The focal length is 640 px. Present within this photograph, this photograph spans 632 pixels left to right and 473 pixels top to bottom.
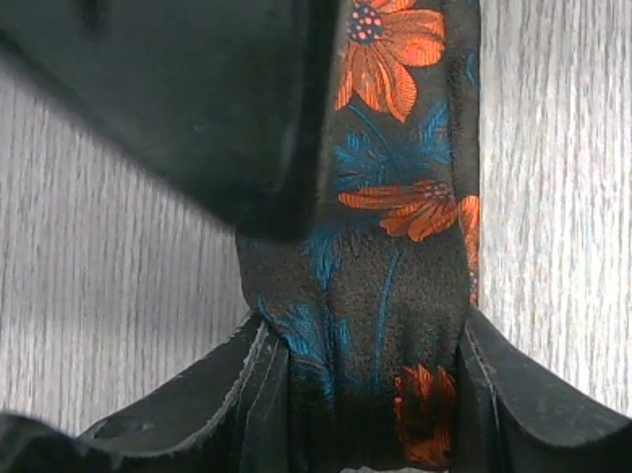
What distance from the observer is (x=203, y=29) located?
0.066m

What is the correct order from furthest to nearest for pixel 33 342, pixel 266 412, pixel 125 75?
pixel 33 342 > pixel 266 412 > pixel 125 75

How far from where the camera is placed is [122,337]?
0.553 ft

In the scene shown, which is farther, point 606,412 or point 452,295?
point 452,295

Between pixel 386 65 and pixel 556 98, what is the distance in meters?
0.046

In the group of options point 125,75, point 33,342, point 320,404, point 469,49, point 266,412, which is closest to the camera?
point 125,75

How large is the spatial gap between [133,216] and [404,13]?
0.085m

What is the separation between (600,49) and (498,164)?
0.040 m

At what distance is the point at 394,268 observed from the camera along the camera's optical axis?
127mm

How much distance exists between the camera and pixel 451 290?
0.126m

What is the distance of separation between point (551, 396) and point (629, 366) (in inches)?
3.17

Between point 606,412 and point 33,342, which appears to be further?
point 33,342

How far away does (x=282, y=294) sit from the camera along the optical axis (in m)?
0.126

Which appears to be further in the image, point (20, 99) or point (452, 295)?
point (20, 99)

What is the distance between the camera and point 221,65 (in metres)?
0.069

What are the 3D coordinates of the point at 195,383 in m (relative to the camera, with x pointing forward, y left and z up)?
(0.093, 0.017, -0.021)

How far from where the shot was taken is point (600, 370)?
0.490ft

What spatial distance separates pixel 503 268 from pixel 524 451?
0.317ft

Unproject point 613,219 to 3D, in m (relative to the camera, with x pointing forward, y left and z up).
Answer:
(0.151, -0.074, 0.004)

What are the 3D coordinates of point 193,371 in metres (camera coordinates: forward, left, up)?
(0.098, 0.018, -0.020)

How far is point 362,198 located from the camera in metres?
0.132

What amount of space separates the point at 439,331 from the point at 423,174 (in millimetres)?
34

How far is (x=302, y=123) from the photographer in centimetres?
7.4
